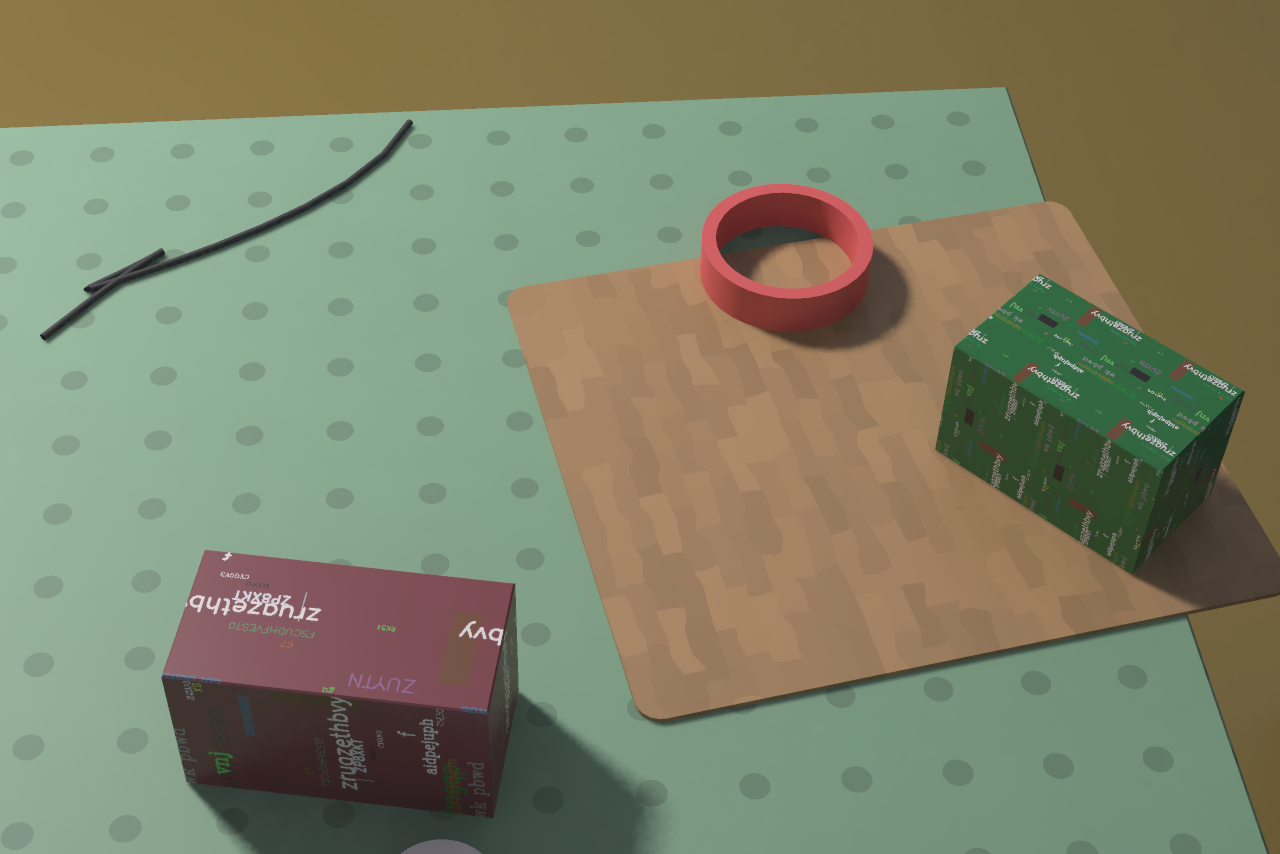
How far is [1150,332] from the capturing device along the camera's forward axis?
6.882ft

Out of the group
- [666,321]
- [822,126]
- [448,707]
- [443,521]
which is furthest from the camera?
[822,126]

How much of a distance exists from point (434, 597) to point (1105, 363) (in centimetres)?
33.7

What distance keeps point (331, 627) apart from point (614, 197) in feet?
1.277

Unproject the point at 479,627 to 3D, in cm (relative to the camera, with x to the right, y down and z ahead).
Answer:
(-6.6, 8.3, 87.0)

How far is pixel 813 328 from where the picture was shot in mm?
1101

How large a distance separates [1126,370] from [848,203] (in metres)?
0.244

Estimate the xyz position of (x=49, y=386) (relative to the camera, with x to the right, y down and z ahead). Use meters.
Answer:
(-0.299, -0.021, 1.065)

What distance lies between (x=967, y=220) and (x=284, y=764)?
503 millimetres

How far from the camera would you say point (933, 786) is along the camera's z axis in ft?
2.996

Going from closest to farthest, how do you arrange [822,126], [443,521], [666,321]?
[443,521], [666,321], [822,126]

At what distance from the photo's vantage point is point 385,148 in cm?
119.3

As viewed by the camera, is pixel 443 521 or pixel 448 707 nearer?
pixel 448 707

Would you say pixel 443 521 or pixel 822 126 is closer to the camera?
pixel 443 521

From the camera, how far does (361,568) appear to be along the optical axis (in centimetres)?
88.9

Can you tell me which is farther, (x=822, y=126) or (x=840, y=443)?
(x=822, y=126)

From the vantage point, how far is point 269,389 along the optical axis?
1.067 meters

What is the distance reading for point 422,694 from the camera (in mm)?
846

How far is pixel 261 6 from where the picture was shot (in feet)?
7.990

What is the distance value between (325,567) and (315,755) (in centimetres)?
7.9

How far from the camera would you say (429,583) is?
2.903 feet

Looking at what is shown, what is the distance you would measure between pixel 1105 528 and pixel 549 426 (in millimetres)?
276

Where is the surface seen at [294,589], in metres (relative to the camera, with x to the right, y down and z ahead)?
(-0.145, 0.068, 0.881)
